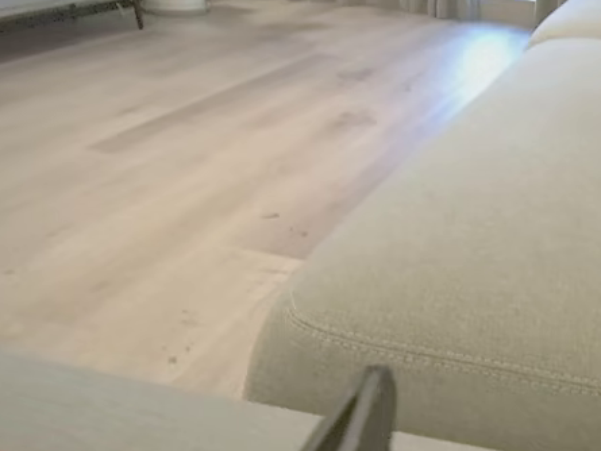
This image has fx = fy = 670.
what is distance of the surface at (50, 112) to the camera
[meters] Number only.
2.06
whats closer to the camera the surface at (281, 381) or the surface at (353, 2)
surface at (281, 381)
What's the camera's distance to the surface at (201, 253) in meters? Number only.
1.31
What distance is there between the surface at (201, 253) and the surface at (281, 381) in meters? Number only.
0.84
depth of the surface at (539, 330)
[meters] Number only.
0.42
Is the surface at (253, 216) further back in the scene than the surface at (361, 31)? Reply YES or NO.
NO
